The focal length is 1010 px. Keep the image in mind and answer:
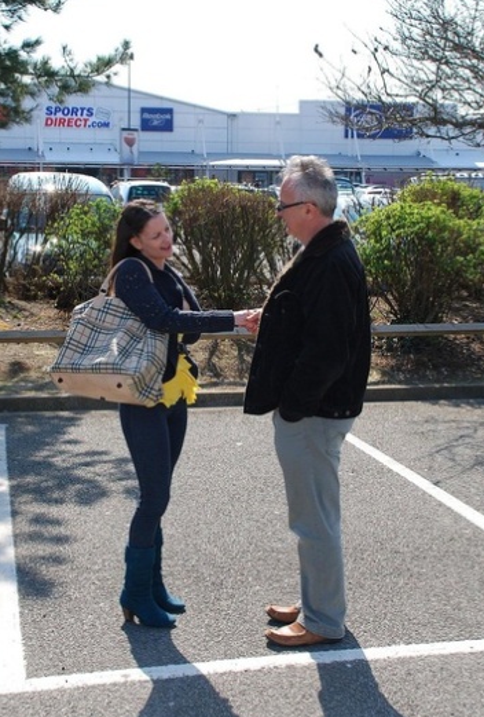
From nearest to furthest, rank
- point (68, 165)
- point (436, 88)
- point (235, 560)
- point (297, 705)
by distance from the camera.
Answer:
1. point (297, 705)
2. point (235, 560)
3. point (436, 88)
4. point (68, 165)

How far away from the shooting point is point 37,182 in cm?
1401

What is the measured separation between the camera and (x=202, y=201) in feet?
38.3

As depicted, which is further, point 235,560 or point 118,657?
point 235,560

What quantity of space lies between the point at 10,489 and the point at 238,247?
18.8 feet

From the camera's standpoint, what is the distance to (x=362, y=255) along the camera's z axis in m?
11.0

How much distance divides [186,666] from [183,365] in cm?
123

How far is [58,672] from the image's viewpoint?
4.03m

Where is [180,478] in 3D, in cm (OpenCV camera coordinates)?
(-41, 80, 678)

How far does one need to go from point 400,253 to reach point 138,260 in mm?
6984

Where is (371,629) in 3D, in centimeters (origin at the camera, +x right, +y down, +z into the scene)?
(57, 118, 448)

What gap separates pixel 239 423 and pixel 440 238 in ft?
11.5

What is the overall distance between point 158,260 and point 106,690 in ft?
5.64

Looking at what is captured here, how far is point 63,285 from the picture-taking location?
39.9 feet

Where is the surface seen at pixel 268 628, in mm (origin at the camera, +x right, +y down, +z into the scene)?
(117, 1175, 4472)

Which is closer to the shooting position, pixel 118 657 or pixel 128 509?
pixel 118 657

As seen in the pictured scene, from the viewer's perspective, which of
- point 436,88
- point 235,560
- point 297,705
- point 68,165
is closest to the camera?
point 297,705

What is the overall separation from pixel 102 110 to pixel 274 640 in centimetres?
4806

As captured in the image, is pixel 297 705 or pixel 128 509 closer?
pixel 297 705

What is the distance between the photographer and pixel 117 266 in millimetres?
4216

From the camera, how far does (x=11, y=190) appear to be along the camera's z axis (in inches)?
504

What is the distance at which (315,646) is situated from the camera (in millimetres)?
4304

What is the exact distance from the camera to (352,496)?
254 inches
